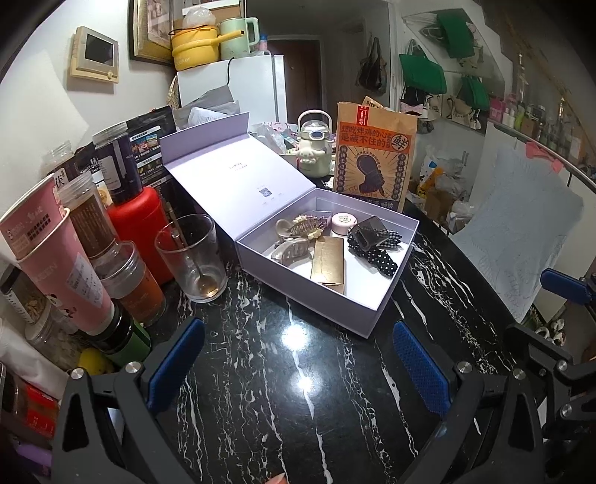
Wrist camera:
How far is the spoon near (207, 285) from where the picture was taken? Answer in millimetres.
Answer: 299 mm
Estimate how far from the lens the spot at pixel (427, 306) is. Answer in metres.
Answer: 0.293 m
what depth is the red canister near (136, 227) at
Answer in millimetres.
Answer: 268 mm
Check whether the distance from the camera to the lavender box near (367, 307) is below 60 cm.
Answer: Yes
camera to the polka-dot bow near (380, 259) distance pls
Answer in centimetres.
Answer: 34.1 cm
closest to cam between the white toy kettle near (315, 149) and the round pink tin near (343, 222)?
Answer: The round pink tin
